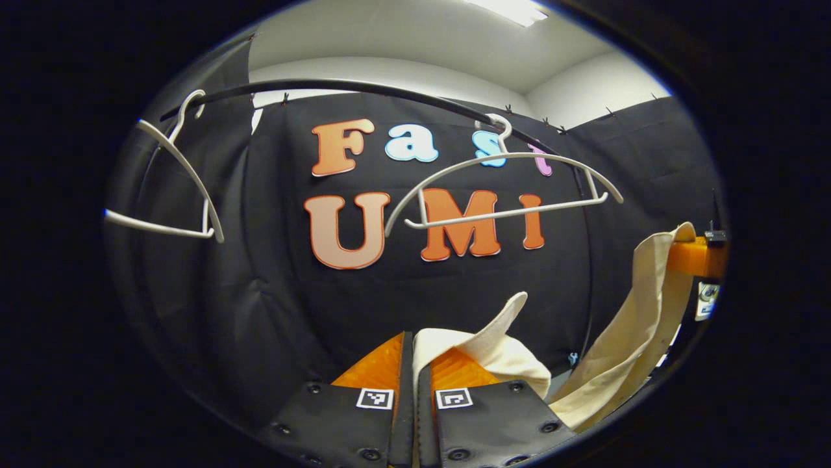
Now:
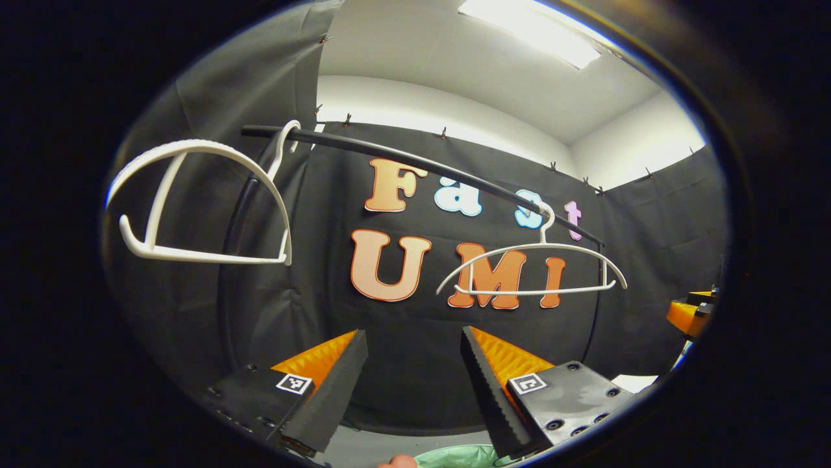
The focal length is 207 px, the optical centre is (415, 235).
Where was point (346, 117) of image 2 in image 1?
[283, 97]
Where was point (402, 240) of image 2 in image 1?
[358, 199]
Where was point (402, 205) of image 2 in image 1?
[351, 163]
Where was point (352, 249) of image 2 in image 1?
[307, 220]
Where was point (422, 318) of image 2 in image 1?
[399, 280]
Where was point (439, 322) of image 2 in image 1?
[418, 281]
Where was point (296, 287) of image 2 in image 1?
[262, 276]
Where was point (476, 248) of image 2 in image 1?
[439, 193]
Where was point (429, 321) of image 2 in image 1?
[407, 282]
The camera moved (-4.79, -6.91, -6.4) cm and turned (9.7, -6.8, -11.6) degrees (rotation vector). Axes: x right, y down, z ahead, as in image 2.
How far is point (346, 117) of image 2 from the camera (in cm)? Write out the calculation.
Match in image 1: (283, 97)
Lens distortion: too large to triangulate
Depth ≈ 101.6 cm
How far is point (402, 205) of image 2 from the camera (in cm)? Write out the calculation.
Match in image 1: (351, 163)
Lens distortion: too large to triangulate
Depth ≈ 88.2 cm
